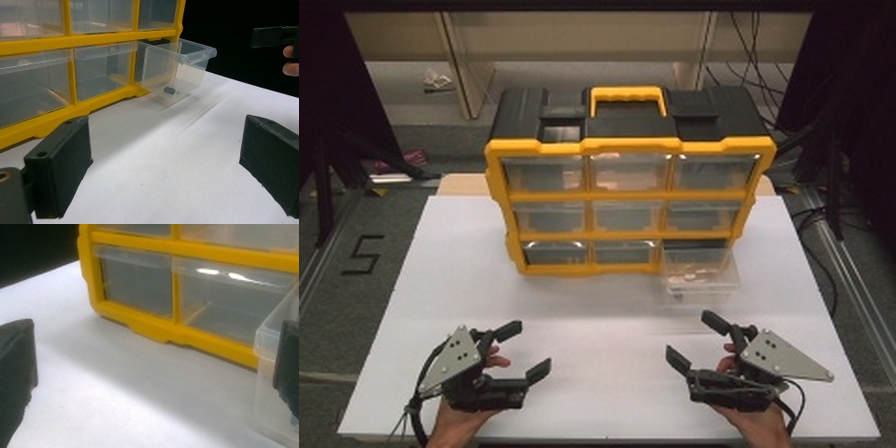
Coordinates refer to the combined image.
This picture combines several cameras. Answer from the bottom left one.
### Find the depth of pixel (233, 392). Roughly is fine.
293 millimeters

### How far does pixel (30, 231) lie from the point of view of this shot? Roughly is fine.
575 millimeters

### What's farther from the viewpoint: pixel (118, 383) or pixel (74, 352)?
pixel (74, 352)

### Based on this photo, what's the distance between pixel (30, 231) and pixel (69, 290)? Roughly is fine.
166 millimeters

### What is the direct line distance between pixel (163, 329) and pixel (209, 290)? Roughly is fine.
72 millimeters

### What's the camera's distance to pixel (163, 329)? Roughly is fine.
357 millimeters

### Now find how far pixel (74, 352) is from pixel (233, 392). Roughly is fine.
179 millimeters

